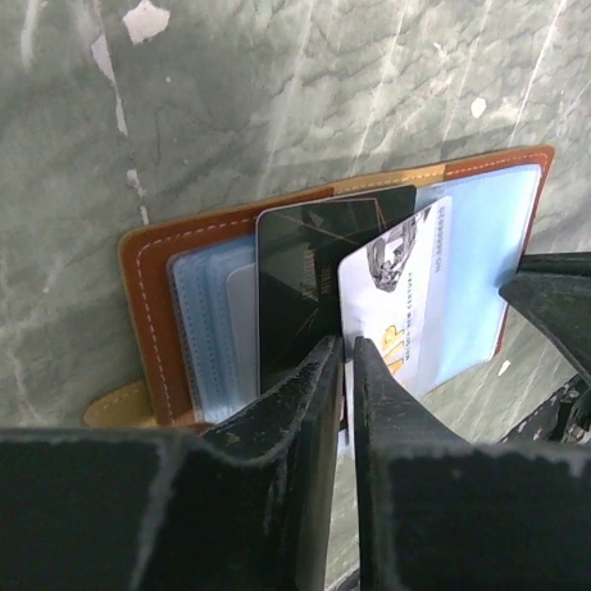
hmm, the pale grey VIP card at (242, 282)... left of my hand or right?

It's left for the pale grey VIP card at (242, 282).

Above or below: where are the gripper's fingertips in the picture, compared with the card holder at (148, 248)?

The gripper's fingertips appear below the card holder at (148, 248) in the picture.

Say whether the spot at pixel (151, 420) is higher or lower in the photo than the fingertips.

The spot at pixel (151, 420) is lower in the photo.

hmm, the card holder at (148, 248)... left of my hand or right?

It's left for the card holder at (148, 248).

